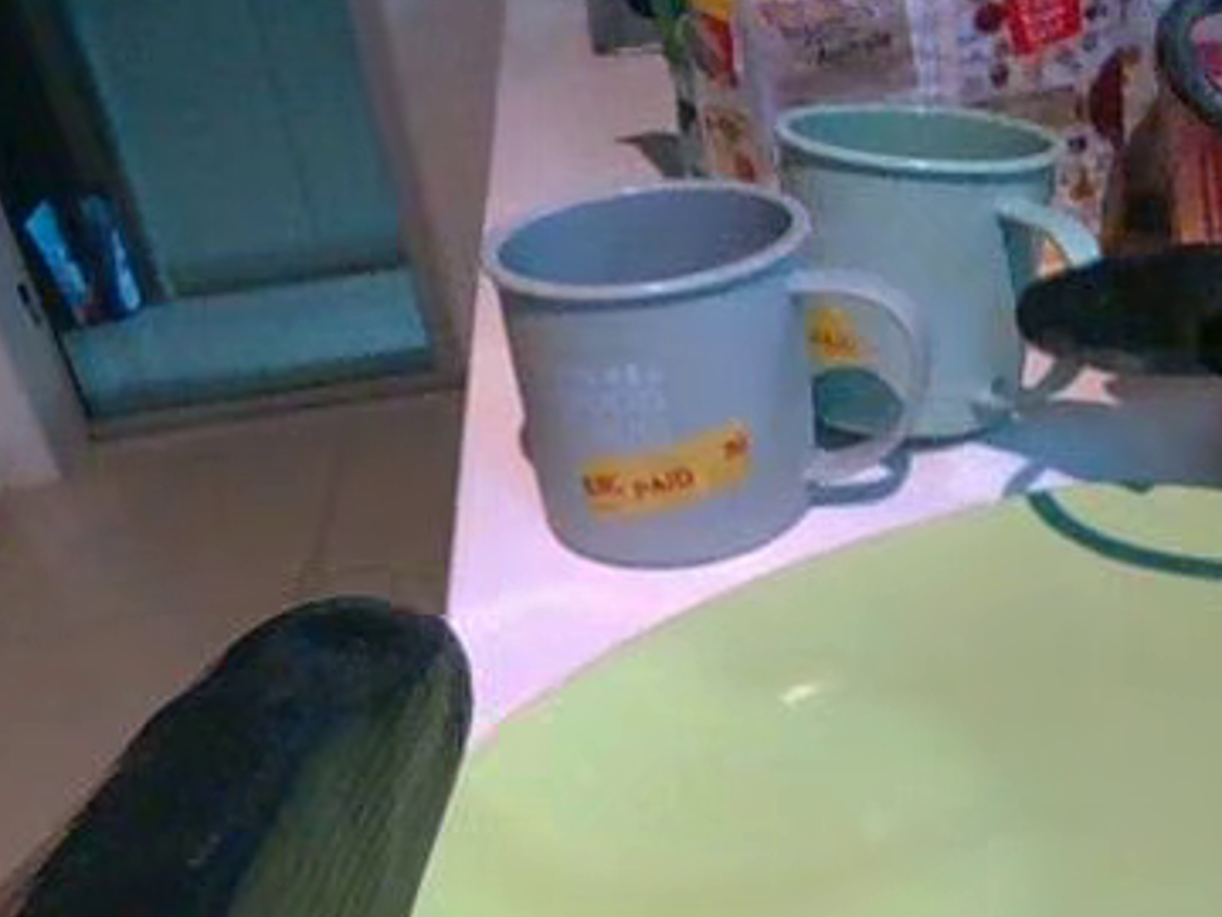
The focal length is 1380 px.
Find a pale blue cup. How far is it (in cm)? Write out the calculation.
Pixel: (653, 307)
Edge pixels: (525, 407), (919, 318)
Size in the image = √((919 − 525)² + (407 − 318)²) = 404 px
True size ≈ 10.3 cm
Depth = focal length × true size / size in the image = 1380 × 10.3 / 404 = 35.2 cm
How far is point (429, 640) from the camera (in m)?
0.09
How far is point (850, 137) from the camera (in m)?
0.42
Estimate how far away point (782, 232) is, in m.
0.36
